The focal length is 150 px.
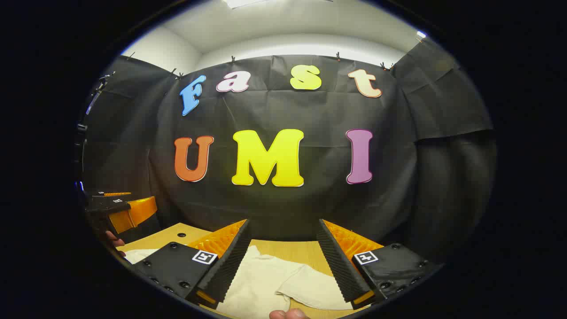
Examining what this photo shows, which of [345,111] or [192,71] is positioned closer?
[345,111]

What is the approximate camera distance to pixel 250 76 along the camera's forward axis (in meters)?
0.748

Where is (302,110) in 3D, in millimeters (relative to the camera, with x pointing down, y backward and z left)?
(-321, -704, -100)

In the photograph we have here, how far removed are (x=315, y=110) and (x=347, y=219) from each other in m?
0.686

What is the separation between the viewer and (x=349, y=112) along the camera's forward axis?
2.214 feet

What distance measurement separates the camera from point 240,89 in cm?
74.3

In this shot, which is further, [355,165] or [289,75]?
[289,75]

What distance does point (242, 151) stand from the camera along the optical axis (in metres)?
0.701

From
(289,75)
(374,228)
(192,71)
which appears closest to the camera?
(374,228)

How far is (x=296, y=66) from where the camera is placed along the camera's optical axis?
74.3 centimetres

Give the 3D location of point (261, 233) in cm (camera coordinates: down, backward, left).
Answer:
(43.2, -67.4, 12.2)

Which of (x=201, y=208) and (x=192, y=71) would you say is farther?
(x=192, y=71)

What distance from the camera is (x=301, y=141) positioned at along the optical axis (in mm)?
686

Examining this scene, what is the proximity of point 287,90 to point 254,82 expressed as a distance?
0.230 m

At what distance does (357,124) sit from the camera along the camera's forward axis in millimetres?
664

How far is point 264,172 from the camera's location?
0.686 meters

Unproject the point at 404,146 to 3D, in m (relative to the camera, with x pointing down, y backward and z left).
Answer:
(-0.114, -0.619, -0.720)

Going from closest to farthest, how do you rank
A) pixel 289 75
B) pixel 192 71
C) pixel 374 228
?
1. pixel 374 228
2. pixel 289 75
3. pixel 192 71

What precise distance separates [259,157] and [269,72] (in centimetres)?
65.3

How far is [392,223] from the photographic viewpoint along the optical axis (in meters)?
0.600

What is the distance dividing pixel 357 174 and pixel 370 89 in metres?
0.633

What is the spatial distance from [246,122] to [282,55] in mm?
680

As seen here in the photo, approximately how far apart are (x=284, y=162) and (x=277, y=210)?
27.4 cm
